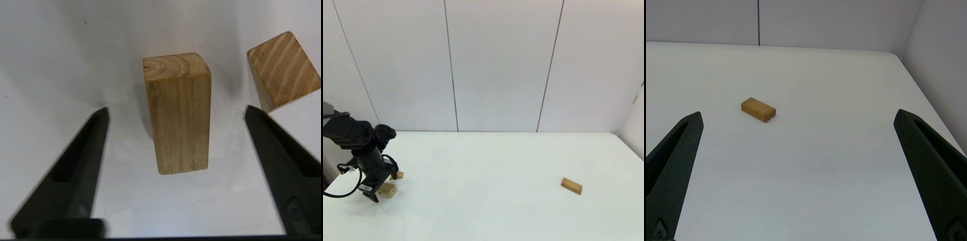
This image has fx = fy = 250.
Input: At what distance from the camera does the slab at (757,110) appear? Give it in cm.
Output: The depth is 42.8 cm.
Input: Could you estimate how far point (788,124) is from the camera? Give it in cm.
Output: Estimated at 43.8 cm.
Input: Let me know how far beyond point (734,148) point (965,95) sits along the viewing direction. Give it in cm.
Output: Around 13.5 cm deeper.
